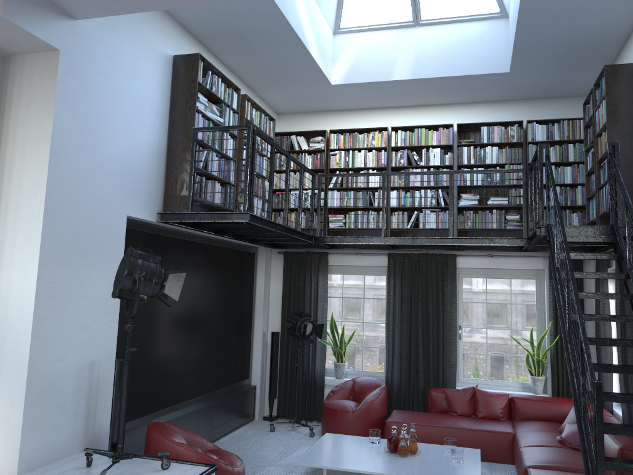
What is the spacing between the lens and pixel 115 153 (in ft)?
15.5

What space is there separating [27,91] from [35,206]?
890 mm

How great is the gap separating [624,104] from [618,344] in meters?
2.52

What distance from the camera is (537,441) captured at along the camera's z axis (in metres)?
5.72

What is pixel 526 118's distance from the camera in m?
7.55

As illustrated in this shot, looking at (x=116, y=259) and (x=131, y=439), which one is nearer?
(x=116, y=259)

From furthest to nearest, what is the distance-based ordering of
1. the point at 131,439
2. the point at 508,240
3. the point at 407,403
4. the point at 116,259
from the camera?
the point at 407,403 → the point at 508,240 → the point at 131,439 → the point at 116,259

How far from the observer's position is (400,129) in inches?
309

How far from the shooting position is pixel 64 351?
13.8ft

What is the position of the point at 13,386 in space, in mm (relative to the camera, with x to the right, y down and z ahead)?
(-2081, 1025, 3865)

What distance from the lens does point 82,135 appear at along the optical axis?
4.32m

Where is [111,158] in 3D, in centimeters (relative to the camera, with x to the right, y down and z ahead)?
(-173, -67, 468)

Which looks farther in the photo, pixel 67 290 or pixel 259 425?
pixel 259 425

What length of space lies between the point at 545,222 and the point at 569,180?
62cm

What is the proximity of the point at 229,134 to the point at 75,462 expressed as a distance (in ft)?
12.0

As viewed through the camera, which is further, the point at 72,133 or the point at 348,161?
the point at 348,161

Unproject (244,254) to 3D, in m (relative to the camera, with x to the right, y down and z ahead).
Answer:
(-1.00, 0.24, 7.66)

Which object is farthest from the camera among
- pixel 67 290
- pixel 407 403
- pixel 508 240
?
pixel 407 403

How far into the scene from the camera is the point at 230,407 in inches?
280

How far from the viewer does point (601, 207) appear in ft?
18.8

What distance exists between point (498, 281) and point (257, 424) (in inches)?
150

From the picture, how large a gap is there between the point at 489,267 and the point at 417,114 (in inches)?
93.8

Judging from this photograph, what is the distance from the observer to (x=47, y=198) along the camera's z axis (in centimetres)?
398
